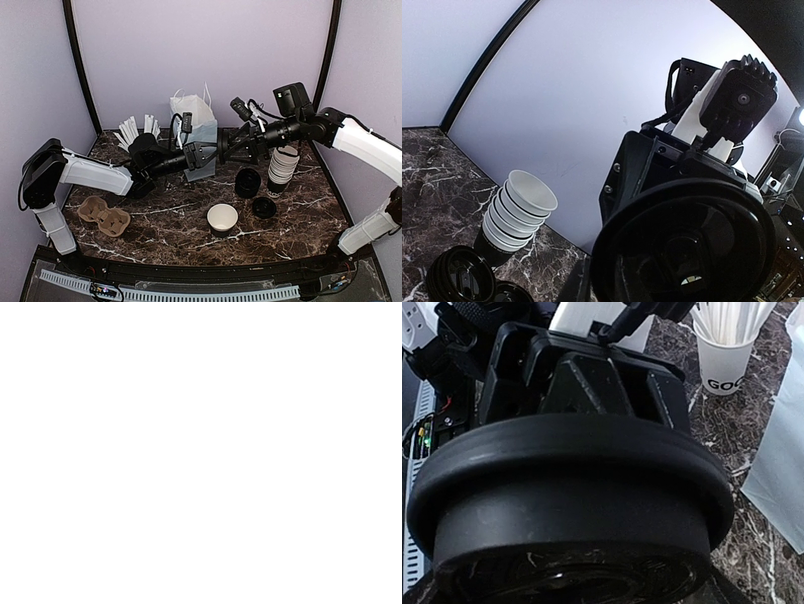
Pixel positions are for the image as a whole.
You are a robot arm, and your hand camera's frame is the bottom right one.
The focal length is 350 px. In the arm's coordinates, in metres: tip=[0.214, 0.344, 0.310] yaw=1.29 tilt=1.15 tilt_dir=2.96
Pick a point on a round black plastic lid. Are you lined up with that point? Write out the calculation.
Round black plastic lid: pixel (571, 506)
Spot straight below the gripper: (572, 582)
Offset right in the picture ≈ 0.011 m
Offset up in the picture ≈ 0.003 m
Picture right, in the arm's axes = (cos(yaw), sin(yaw)) = (cos(1.29), sin(1.29)) = (0.277, 0.961)
Picture up, in the arm's axes = (-sin(yaw), cos(yaw)) = (-0.961, 0.277)
Move = offset right × picture right + offset up × picture up = 0.011 × (0.277, 0.961) + 0.003 × (-0.961, 0.277) = (0.000, 0.011) m
New position = tip + move = (0.214, 0.344) + (0.000, 0.011) = (0.214, 0.355) m
Length of the move = √(0.000² + 0.011²) = 0.011 m
Lined up (within 0.02 m)? 0.011 < 0.02, so yes
